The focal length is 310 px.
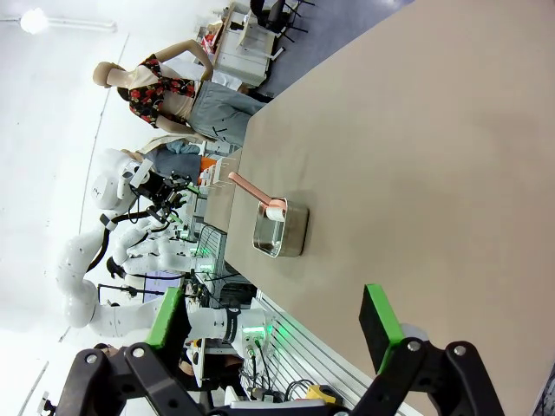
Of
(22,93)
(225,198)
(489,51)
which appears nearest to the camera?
(489,51)

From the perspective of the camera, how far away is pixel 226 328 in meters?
1.04

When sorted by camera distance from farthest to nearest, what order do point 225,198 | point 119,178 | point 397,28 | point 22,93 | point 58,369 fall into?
point 22,93, point 58,369, point 225,198, point 119,178, point 397,28

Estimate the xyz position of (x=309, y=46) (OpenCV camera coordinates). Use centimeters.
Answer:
(31.6, -173.3, 292.7)

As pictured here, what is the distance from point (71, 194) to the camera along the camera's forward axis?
4010 mm

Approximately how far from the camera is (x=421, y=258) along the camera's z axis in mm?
357

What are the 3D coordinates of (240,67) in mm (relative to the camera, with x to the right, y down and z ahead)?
(-488, -1885, 3722)

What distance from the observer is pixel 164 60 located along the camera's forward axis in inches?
60.33

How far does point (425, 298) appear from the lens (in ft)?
1.11

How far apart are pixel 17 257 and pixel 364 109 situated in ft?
17.89

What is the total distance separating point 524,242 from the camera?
0.763 feet

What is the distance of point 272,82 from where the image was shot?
3829 millimetres

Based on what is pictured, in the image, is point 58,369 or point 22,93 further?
point 22,93

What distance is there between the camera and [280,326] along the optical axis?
999mm

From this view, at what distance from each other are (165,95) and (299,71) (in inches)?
78.82

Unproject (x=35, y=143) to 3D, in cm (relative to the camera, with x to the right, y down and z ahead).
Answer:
(-364.4, -105.9, 363.2)

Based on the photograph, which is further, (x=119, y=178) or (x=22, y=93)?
(x=22, y=93)

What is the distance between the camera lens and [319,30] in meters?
2.76

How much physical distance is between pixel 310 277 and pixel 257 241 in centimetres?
21.6

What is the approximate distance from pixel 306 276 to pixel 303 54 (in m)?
3.04

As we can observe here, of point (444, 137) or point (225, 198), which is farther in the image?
point (225, 198)

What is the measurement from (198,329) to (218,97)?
3.858 ft

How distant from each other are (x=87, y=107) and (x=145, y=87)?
3403 mm
